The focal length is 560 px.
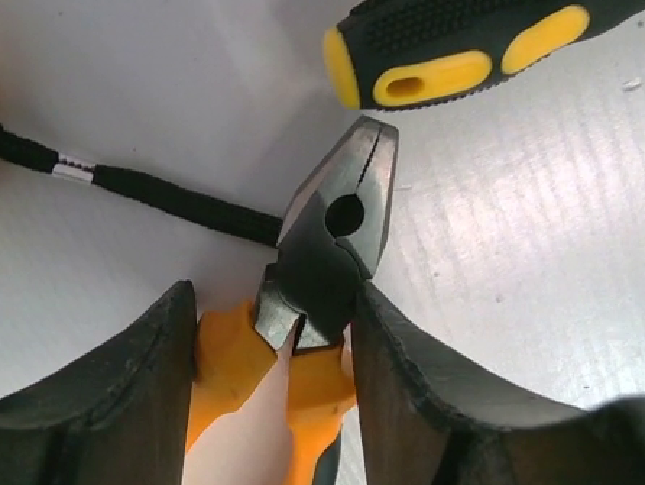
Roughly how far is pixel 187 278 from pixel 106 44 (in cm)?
6.1

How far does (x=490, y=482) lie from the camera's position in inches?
2.16

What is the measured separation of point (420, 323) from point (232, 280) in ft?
0.173

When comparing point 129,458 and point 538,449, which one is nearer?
point 538,449

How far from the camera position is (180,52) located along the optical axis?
12.6 cm

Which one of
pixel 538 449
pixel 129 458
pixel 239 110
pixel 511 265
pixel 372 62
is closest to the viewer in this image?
pixel 538 449

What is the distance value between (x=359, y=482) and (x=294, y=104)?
0.118 metres

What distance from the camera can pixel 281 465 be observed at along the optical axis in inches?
6.82

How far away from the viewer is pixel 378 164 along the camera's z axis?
4.84 inches

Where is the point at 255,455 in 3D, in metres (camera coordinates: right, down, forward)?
(-0.021, 0.064, 0.171)

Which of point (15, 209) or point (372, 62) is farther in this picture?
point (15, 209)

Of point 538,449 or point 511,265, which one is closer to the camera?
point 538,449

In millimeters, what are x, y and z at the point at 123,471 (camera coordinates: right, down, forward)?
(-28, 32, 77)

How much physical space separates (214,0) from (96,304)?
3.31 inches

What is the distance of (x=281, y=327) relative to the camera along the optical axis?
134 mm

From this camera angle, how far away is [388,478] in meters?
0.101

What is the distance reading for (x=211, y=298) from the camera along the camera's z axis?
0.150 m

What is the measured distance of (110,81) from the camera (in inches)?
5.00

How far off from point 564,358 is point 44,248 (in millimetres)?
146

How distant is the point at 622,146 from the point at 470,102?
4.0 cm

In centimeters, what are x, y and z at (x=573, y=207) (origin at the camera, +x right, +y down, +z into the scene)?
(6.3, -0.9, 14.7)

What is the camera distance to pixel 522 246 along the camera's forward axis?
15.0 centimetres

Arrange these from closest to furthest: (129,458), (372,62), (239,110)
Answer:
(129,458)
(372,62)
(239,110)
